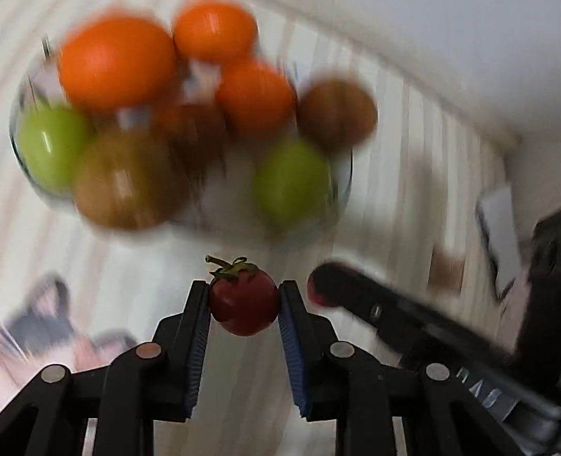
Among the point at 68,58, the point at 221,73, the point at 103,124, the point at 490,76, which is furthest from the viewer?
the point at 490,76

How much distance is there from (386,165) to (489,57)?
0.208 metres

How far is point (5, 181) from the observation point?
179 millimetres

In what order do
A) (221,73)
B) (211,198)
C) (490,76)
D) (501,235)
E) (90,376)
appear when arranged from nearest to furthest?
(90,376) → (221,73) → (211,198) → (490,76) → (501,235)

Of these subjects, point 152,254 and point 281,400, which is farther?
point 281,400

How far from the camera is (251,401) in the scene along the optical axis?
0.803 feet

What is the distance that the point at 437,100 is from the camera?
39.1 centimetres

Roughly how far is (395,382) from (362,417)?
2.0 centimetres

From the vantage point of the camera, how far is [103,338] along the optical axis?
0.203 meters

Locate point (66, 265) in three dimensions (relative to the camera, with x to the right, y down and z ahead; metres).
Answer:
(-0.156, 0.030, 0.197)

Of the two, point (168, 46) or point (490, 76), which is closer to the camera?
point (168, 46)

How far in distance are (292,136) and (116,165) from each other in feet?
0.455

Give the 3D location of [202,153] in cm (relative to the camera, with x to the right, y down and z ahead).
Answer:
(-4.9, -4.7, 19.4)

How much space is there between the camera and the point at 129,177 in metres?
0.145

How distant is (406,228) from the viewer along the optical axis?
0.333 m

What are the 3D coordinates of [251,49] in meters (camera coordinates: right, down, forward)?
(-0.018, -0.130, 0.207)

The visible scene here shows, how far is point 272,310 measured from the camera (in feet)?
0.394

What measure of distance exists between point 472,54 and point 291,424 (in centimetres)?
45.3

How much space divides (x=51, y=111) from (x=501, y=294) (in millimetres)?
570

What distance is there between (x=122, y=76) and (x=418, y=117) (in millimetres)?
345

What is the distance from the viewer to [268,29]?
0.289 metres

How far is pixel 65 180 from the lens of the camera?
0.527 ft

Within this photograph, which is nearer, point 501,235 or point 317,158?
point 317,158
